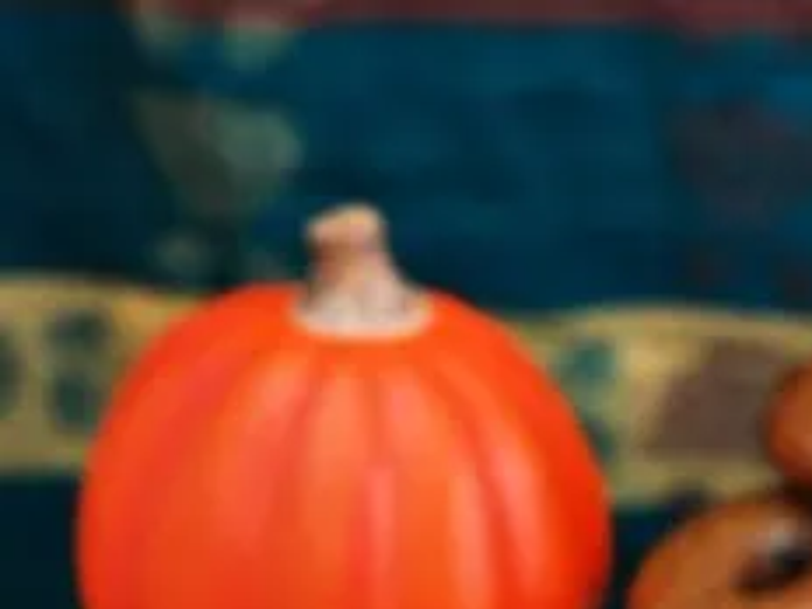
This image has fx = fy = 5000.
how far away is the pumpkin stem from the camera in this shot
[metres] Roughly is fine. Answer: 1.4 meters.
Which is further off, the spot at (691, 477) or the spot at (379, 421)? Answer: The spot at (691, 477).
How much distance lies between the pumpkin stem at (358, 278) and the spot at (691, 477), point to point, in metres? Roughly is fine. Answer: 0.2 meters.
